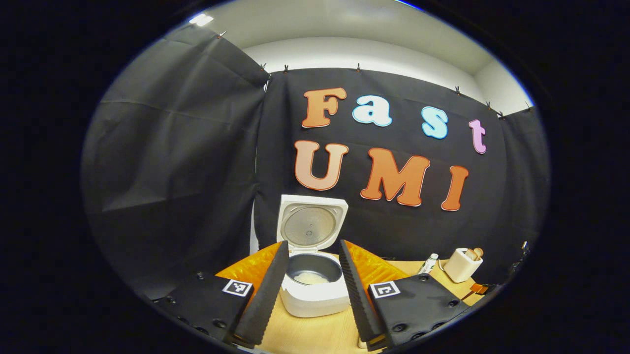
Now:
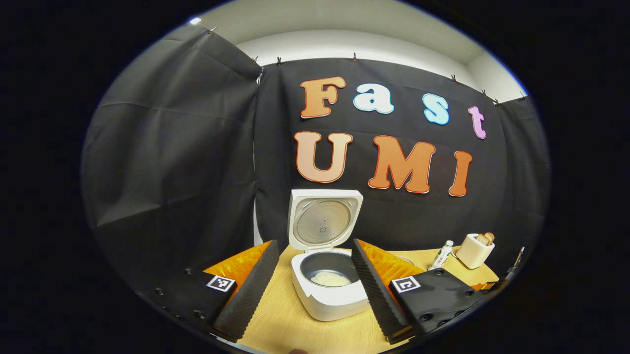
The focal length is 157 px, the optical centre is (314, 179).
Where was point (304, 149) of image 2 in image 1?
[302, 157]
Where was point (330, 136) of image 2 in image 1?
[328, 147]
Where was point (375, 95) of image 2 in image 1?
[374, 107]
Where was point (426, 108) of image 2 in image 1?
[424, 121]
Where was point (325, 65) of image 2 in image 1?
[328, 75]
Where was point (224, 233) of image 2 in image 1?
[220, 230]
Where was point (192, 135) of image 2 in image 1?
[199, 138]
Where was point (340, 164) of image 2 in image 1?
[335, 174]
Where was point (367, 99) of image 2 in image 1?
[366, 111]
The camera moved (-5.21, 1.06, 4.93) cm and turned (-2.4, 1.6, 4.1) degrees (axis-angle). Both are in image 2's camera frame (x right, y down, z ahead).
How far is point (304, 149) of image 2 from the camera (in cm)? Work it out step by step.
Same point in image 1: (302, 157)
Lens distortion: small
Corrected for the turn = (302, 157) rotated by (2.4, -1.6, -4.1) degrees = (296, 151)
Parallax in x = 296 - 304 = -8 px, too small to triangulate
Depth ~ 90.7 cm
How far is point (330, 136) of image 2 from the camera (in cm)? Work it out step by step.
Same point in image 1: (328, 147)
Lens distortion: too large to triangulate
Depth ~ 84.9 cm
